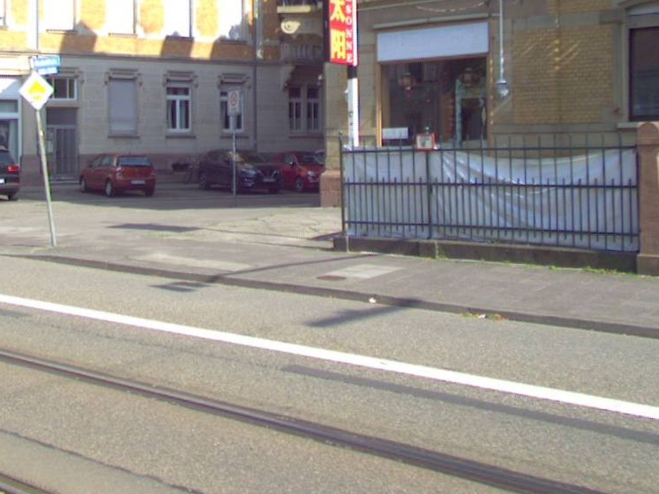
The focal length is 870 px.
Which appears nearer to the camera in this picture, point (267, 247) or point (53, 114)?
point (267, 247)

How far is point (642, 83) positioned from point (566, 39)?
1.51 metres

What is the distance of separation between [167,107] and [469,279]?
28.1 meters

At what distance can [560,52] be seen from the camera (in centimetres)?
1644

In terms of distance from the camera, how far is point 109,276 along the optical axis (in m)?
11.0

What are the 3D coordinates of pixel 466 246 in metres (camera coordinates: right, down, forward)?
(1.66, -0.03, 11.22)

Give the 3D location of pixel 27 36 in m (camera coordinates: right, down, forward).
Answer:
(-11.53, -7.78, 31.69)

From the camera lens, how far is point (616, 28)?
1594cm

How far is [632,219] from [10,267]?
781 centimetres

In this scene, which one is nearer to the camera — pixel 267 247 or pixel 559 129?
pixel 267 247

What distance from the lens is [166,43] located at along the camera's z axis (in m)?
35.2

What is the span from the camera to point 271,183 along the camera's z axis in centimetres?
3094

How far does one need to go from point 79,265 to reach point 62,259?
512 mm

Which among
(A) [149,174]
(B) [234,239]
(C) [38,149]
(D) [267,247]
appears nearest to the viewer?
(D) [267,247]

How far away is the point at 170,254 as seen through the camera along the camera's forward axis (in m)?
12.3

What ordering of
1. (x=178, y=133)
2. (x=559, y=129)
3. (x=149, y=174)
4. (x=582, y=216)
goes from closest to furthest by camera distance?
(x=582, y=216)
(x=559, y=129)
(x=149, y=174)
(x=178, y=133)

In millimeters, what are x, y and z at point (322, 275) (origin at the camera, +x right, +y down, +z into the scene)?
(-106, 318, 10346)

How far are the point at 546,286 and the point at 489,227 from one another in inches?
65.3

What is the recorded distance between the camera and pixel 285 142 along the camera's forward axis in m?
38.9

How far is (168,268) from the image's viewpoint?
35.9 ft

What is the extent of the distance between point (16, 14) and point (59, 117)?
4223 millimetres

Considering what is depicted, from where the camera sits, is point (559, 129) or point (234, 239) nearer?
point (234, 239)

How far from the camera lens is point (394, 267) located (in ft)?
36.2
